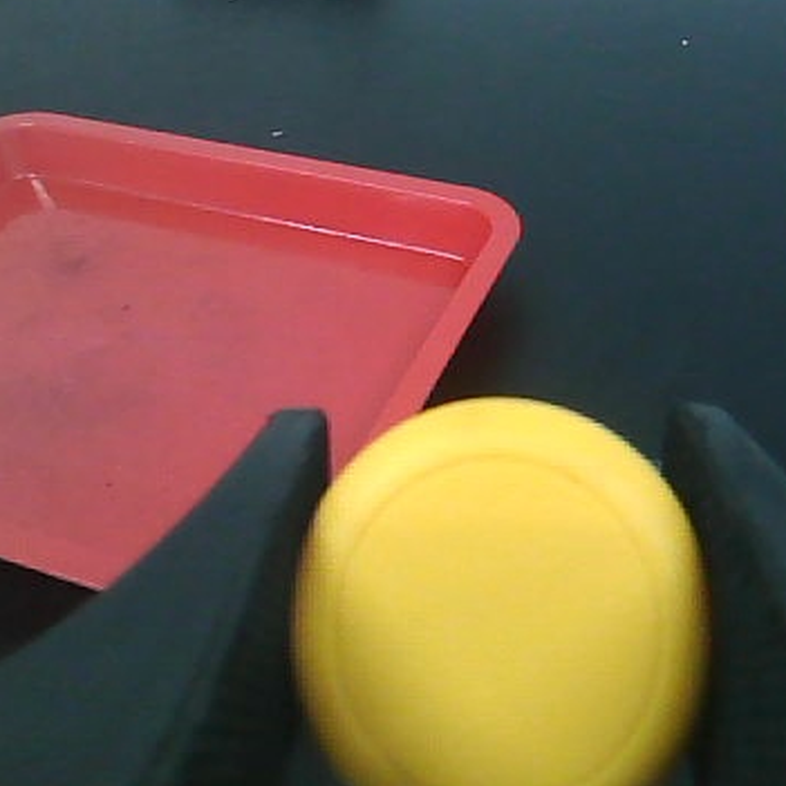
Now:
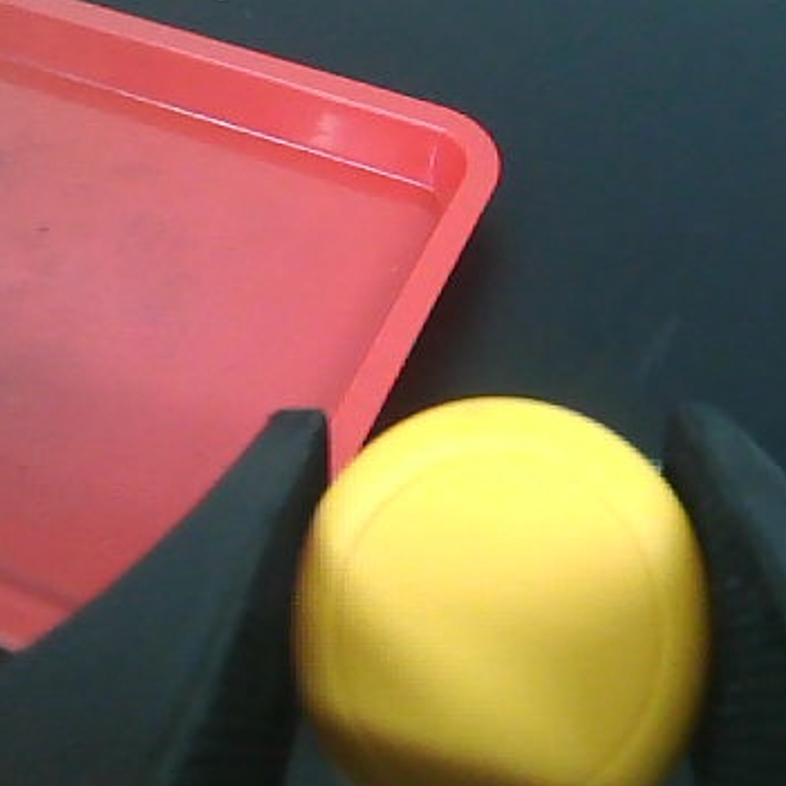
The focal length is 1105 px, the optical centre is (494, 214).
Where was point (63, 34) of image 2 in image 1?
[143, 158]
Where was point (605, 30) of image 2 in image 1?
[609, 139]
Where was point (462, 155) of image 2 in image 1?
[486, 222]
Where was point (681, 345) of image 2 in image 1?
[689, 368]
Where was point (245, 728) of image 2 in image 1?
on the gripper
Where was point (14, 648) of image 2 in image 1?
hidden
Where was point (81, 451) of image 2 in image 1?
[157, 469]
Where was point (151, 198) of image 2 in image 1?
[216, 279]
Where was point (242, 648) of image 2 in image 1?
on the gripper
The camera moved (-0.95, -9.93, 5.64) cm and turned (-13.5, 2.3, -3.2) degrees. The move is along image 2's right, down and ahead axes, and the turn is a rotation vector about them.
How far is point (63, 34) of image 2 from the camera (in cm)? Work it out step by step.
Same point in image 1: (143, 158)
Lens distortion: small
With the camera's turn undone = (143, 158) rotated by (13.5, -2.3, 3.2) degrees = (88, -136)
Parallax in y = -136 - 34 = -170 px
Pixels from centre = -136 - 214 = -350 px
Depth = (focal length * move down - pixels from centre * move ahead) / parallax = (1105 * (-9.93) - (-350) * 5.64) / (-170) = (-10972.65 - (-1974)) / (-170) = -8998.65 / (-170) = 52.9 cm
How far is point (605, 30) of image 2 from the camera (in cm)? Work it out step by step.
Same point in image 1: (609, 139)
Lens distortion: small
With the camera's turn undone = (609, 139) rotated by (13.5, -2.3, 3.2) degrees = (580, -125)
Parallax in y = -125 - 30 = -155 px
Pixels from centre = -125 - 214 = -339 px
Depth = (focal length * move down - pixels from centre * move ahead) / parallax = (1105 * (-9.93) - (-339) * 5.64) / (-155) = (-10972.65 - (-1911.96)) / (-155) = -9060.69 / (-155) = 58.5 cm
